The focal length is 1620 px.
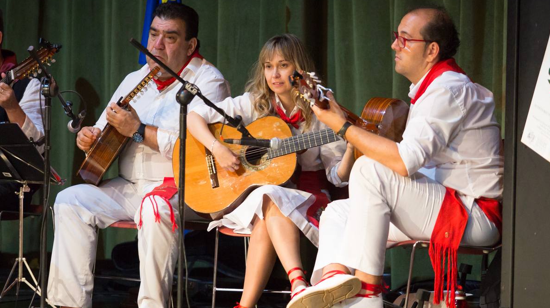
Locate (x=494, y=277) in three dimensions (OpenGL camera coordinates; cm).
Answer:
(87, -49, -642)

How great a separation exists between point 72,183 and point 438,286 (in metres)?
5.91

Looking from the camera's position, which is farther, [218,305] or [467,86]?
[218,305]

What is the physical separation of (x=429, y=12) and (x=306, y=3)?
3.29 m

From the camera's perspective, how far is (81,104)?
37.3ft

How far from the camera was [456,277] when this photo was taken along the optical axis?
593 centimetres

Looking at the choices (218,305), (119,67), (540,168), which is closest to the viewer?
(540,168)

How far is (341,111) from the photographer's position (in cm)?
626

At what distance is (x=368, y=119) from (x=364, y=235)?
0.95m

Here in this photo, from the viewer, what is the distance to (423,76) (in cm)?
654

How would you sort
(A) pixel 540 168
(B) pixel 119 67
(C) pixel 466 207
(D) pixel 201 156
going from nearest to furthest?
(A) pixel 540 168, (C) pixel 466 207, (D) pixel 201 156, (B) pixel 119 67

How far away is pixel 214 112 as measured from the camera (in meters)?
7.57

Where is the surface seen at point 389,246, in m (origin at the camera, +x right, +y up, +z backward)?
(0.45, -0.36, -6.37)

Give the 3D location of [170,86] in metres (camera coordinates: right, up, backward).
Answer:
(-0.54, 0.35, -8.34)

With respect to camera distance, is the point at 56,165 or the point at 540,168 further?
the point at 56,165

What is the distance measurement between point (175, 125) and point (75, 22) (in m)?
3.76

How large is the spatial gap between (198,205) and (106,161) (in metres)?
0.99

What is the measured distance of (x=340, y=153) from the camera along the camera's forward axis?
732 centimetres

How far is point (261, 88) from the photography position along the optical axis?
7.50 meters

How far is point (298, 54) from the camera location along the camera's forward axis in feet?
24.2

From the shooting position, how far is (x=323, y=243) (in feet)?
19.6

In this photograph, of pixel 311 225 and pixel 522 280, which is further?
pixel 311 225

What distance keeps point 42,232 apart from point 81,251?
48.3 inches
